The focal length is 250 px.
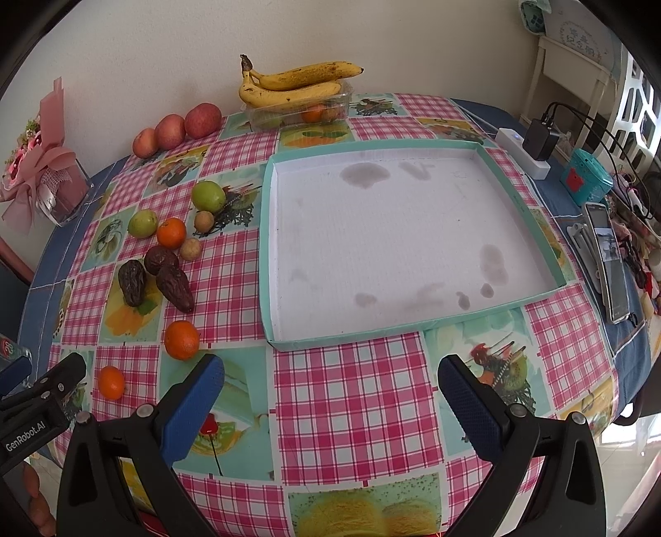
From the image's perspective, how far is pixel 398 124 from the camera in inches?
13.73

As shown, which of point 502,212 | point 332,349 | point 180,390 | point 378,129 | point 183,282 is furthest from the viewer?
point 378,129

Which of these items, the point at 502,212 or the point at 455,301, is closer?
the point at 455,301

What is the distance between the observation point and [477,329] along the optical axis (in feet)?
0.634

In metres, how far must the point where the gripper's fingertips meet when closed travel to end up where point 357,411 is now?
0.074

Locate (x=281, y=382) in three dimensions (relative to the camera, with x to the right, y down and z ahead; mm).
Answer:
(-38, 77, 187)

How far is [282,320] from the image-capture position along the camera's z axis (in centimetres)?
21.0

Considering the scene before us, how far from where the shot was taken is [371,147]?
283 millimetres

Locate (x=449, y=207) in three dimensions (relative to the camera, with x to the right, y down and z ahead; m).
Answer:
(0.134, -0.085, 0.253)

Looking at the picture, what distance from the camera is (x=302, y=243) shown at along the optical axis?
244 mm

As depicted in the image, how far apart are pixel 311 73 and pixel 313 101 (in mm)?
68

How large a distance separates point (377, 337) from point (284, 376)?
79 millimetres

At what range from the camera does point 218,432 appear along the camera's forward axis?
6.53 inches

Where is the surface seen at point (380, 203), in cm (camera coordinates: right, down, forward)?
(5.5, -8.6, 26.1)

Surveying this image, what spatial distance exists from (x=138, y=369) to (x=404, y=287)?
274 millimetres

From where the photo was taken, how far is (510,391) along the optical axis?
6.37 inches

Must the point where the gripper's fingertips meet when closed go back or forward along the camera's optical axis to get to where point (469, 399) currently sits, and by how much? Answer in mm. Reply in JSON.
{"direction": "back", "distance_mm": 56}

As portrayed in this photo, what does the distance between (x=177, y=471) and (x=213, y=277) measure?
0.639ft

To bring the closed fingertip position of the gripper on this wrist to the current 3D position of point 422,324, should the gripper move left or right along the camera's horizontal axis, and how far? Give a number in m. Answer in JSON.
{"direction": "right", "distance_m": 0.067}

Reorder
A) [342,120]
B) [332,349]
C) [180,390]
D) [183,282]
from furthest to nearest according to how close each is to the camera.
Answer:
[342,120], [183,282], [332,349], [180,390]

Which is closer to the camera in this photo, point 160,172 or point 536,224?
point 536,224

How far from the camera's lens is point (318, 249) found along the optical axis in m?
0.239

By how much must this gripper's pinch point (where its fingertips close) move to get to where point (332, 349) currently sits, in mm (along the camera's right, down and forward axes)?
(1, 16, 69)

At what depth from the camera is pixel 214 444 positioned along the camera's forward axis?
0.160 m

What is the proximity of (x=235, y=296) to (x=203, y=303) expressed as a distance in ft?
0.119

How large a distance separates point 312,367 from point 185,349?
107 mm

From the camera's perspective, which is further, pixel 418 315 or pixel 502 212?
pixel 502 212
